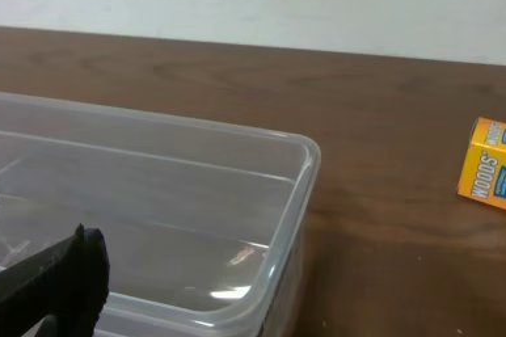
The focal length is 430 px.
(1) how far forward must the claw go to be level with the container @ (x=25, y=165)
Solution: 8.1 inches.
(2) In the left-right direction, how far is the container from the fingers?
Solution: 8.9 inches to the left.
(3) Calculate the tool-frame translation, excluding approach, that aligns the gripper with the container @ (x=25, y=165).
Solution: 8.9 inches to the left, 4.1 inches down.
